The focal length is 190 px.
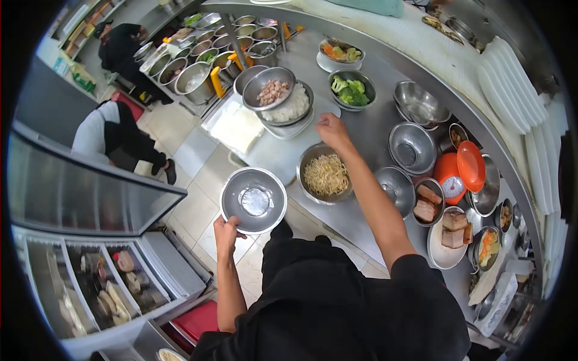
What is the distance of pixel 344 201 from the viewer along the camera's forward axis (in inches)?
21.00

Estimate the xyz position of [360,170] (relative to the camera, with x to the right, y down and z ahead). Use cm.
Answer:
(14.4, -1.2, 36.0)

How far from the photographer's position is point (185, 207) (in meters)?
1.39

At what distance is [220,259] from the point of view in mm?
381

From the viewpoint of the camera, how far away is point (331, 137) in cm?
38.8

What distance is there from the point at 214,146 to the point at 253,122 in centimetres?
112.0

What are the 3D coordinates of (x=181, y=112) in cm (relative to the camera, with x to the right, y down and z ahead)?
(-111.0, -65.1, 156.9)

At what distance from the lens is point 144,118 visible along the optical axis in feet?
5.28

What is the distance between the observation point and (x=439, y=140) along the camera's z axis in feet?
1.73

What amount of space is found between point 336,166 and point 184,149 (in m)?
1.49

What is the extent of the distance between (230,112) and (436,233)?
844 millimetres

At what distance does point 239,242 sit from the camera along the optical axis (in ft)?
4.33

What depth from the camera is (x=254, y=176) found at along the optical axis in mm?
505

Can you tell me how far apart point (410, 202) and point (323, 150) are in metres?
0.30

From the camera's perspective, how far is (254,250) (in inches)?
50.59

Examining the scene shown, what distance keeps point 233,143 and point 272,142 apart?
0.423 feet

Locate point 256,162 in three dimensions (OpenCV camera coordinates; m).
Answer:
(-0.106, -0.043, 0.572)

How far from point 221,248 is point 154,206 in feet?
3.38
